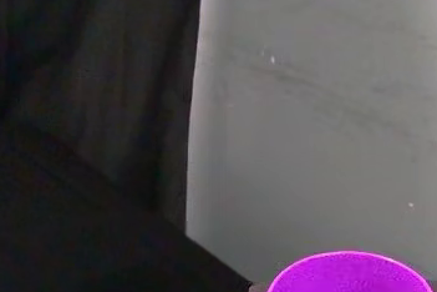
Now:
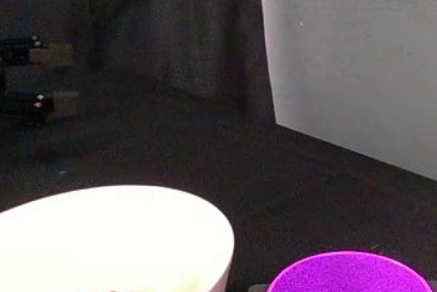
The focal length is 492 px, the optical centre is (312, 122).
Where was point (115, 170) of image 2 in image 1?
[7, 290]
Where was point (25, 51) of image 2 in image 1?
out of view
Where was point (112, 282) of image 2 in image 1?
out of view
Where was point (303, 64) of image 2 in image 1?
[223, 144]
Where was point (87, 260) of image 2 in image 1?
out of view
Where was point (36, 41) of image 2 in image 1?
out of view
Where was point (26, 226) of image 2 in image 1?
out of view
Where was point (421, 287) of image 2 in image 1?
on the gripper
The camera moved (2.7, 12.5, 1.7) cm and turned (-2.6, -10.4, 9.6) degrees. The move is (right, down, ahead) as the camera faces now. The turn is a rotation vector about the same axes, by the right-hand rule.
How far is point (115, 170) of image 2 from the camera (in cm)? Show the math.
In image 1: (7, 290)
Lens distortion: small
Corrected for the turn = (7, 290) rotated by (2.6, 10.4, -9.6) degrees = (149, 289)
Parallax in y = 289 − 170 = 119 px
Pixels from centre = 289 − 122 = 167 px
Depth = (focal length × move down − pixels from centre × move ahead) / parallax = (492 × 12.5 − 167 × 1.7) / 119 = (6150 − 283.9) / 119 = 5866.1 / 119 = 49.3 cm
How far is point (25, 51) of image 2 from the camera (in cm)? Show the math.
In image 1: out of view, so can't triangulate
Estimated depth ≈ 41.5 cm
